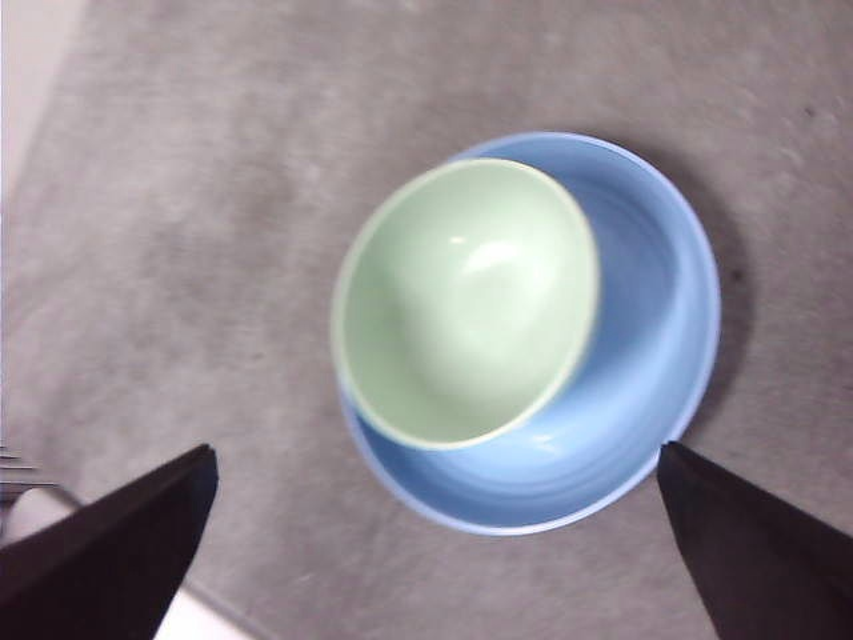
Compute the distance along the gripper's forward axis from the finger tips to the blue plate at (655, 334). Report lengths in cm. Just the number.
15.4
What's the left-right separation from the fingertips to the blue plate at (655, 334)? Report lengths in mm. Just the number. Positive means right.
+100
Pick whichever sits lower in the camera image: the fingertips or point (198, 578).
point (198, 578)
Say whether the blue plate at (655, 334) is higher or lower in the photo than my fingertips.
higher
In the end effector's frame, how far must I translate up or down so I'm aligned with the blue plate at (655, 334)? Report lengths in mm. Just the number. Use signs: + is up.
-36
